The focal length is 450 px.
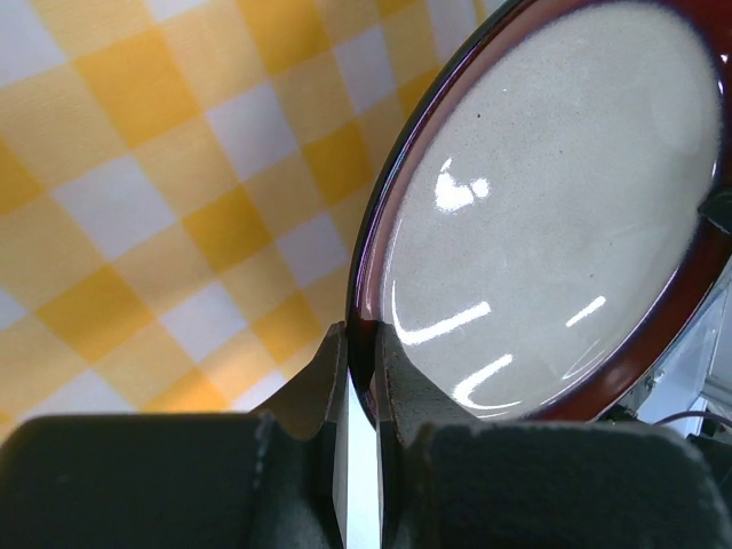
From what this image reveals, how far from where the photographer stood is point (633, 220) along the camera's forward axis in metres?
0.192

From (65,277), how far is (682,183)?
0.240 metres

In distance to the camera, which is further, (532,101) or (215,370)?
(215,370)

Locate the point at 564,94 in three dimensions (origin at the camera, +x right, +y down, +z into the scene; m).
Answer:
(0.062, -0.060, 0.142)

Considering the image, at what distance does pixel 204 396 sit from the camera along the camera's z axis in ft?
0.570

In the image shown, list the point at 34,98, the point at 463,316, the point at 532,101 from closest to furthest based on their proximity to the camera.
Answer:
the point at 34,98
the point at 532,101
the point at 463,316

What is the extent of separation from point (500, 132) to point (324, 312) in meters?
0.104

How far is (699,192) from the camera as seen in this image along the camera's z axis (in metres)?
0.203

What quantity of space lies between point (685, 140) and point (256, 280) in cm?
18.2

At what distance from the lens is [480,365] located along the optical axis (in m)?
0.187

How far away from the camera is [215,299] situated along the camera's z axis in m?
0.161

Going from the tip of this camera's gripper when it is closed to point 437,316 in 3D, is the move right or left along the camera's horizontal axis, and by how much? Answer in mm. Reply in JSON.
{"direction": "right", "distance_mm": 26}

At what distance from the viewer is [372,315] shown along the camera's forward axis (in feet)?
0.452

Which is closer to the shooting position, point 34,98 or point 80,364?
point 34,98

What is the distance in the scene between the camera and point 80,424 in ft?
0.108

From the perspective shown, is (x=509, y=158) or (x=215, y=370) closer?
(x=509, y=158)

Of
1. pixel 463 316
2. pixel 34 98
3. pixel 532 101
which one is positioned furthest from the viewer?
pixel 463 316

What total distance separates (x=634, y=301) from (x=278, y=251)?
0.176 meters

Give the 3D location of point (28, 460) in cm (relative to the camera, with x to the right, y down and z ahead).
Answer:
(-2.4, 1.3, 3.1)

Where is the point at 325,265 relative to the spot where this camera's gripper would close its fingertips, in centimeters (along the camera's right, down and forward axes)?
(-1.7, -2.4, 4.0)

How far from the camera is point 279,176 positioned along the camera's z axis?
164mm

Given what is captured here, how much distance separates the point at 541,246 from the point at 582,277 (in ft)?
0.119

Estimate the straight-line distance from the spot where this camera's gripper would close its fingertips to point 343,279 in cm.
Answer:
5.4

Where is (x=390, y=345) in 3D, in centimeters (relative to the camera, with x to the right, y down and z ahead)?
(0.6, 1.7, 12.0)

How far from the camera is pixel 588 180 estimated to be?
16.7 centimetres

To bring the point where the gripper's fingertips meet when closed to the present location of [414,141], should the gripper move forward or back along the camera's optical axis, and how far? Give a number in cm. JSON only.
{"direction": "back", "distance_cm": 3.1}

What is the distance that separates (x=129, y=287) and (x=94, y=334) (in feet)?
0.060
